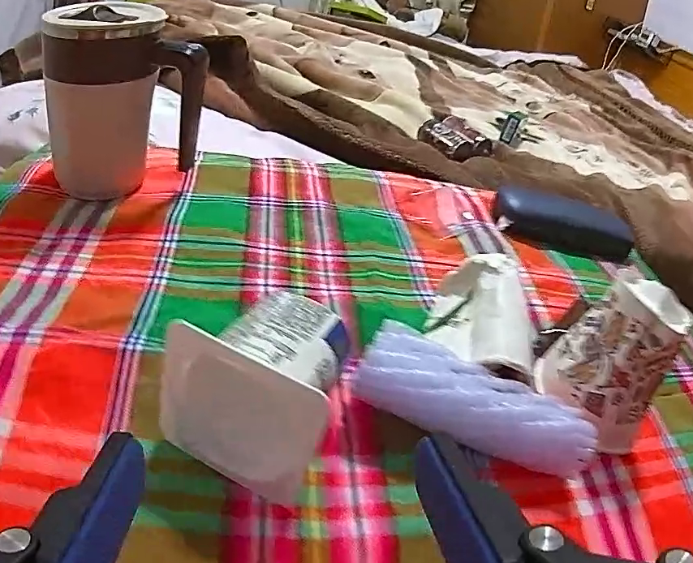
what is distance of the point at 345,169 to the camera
43 cm

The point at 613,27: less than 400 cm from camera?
yes

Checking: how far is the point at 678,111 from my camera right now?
151 cm

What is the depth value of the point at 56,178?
32 cm

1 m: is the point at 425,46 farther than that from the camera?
yes

